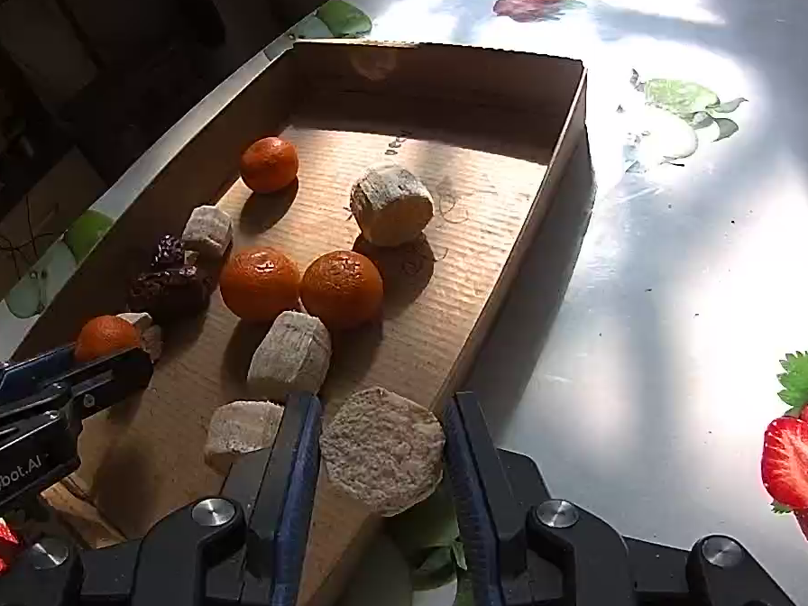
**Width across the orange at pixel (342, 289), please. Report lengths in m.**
Something like 0.034 metres.

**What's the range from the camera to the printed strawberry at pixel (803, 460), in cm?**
Looks like 14.1 centimetres.

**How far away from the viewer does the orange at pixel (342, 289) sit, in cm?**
I'd say 21.8 centimetres.

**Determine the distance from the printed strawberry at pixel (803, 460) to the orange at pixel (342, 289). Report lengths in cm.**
That's roughly 18.8 centimetres.

